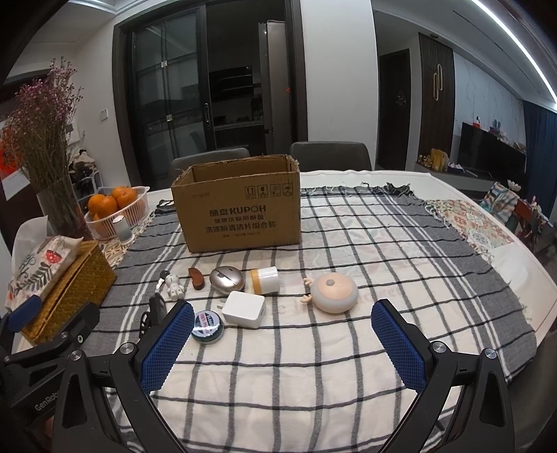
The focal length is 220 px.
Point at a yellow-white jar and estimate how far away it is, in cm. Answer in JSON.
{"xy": [265, 279], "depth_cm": 31.0}
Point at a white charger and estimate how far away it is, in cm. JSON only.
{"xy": [244, 309], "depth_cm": 28.1}
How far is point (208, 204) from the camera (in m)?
0.36
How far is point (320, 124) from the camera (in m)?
1.44
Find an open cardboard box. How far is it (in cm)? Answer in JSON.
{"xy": [240, 209], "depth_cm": 37.2}
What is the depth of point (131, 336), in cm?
25.4
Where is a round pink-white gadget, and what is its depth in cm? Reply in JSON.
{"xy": [334, 293], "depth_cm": 28.5}
